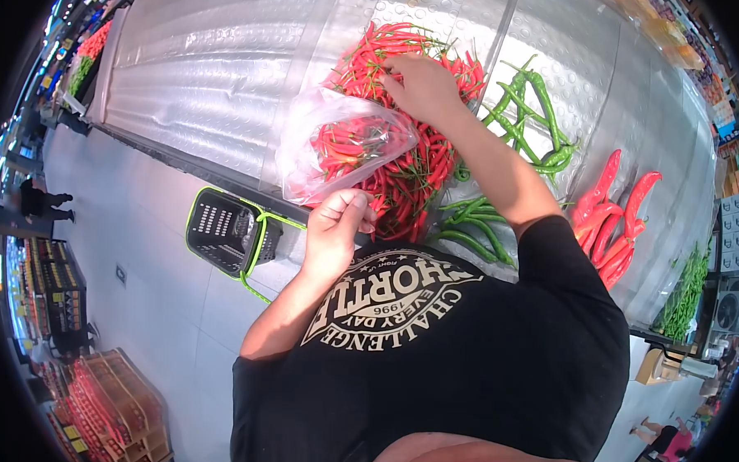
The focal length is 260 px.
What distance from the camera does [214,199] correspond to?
4.113ft

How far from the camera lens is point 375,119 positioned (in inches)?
17.01

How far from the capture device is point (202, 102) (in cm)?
59.0

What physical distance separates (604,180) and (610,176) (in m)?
0.021

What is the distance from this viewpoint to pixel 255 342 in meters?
0.340

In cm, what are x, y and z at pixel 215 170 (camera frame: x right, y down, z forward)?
(-47.0, -18.0, 65.3)

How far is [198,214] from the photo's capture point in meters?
1.171

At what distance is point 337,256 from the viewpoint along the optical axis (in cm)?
31.0

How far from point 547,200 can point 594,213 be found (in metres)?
0.266

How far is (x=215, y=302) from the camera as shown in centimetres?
142.9

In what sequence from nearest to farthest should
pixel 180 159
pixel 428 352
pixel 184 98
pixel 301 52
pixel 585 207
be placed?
pixel 428 352 → pixel 585 207 → pixel 301 52 → pixel 184 98 → pixel 180 159

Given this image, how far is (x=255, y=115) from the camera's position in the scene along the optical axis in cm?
57.0

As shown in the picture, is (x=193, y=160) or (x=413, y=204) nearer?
(x=413, y=204)

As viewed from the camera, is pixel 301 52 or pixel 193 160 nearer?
pixel 301 52

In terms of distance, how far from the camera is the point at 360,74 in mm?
448

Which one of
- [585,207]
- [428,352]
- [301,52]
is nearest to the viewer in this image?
[428,352]

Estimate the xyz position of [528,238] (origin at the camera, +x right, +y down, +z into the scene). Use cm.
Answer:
(22.2, 1.2, 30.6)

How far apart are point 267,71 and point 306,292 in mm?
547

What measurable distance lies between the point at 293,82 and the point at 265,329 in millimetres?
526

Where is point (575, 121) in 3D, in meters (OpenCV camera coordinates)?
(0.462, -0.242, 0.389)

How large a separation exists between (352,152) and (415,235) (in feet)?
0.728

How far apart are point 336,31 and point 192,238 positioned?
1250mm
